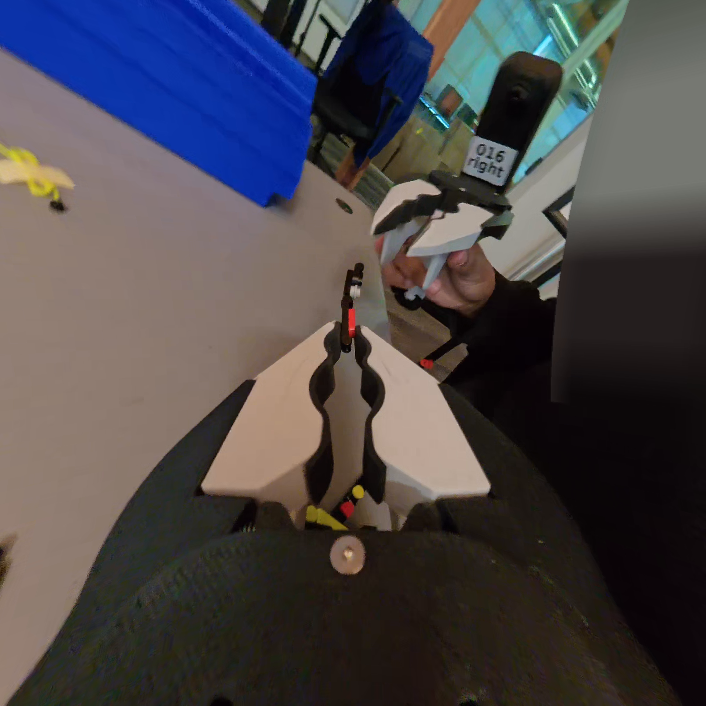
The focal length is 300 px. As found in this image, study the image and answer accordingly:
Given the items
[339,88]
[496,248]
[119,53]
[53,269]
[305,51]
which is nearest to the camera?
[53,269]

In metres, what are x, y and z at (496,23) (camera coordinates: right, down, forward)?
(2.038, -4.662, 4.193)

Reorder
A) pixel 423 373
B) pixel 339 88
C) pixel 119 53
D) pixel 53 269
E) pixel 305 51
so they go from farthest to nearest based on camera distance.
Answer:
pixel 305 51
pixel 339 88
pixel 119 53
pixel 53 269
pixel 423 373

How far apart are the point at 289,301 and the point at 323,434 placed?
0.213 m

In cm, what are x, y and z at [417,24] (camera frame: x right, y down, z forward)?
(70.3, -359.4, 324.4)

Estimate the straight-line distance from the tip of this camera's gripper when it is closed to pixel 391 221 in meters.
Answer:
0.078

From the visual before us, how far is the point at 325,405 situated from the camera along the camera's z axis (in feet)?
0.758

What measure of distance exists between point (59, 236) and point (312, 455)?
21.8cm

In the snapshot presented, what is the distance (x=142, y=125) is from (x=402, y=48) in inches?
91.98

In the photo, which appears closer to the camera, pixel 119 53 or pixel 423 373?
pixel 423 373

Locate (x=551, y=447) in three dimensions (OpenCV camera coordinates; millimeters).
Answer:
(148, 71, 221)

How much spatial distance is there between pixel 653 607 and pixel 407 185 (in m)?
0.282

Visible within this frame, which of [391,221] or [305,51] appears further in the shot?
[305,51]

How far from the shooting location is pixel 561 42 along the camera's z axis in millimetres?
4000

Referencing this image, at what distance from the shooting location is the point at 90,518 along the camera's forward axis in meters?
0.121

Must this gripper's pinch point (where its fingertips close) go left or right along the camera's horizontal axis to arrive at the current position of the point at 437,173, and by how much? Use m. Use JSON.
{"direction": "right", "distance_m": 0.072}

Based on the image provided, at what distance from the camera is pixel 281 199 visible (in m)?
0.371

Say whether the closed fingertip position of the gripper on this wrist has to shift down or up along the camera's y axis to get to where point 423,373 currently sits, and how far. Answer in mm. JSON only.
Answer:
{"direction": "down", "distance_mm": 21}

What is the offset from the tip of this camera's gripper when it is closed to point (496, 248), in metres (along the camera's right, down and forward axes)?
(1.408, -1.014, 2.760)

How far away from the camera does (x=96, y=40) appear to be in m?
0.225

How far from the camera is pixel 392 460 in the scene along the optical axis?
70mm

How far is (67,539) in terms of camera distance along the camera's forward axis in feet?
0.374

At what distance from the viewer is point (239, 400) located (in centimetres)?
8.7

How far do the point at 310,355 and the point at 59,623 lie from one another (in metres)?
0.127

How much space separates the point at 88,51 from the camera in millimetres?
230

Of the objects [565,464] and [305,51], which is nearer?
[565,464]

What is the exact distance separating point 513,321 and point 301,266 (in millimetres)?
246
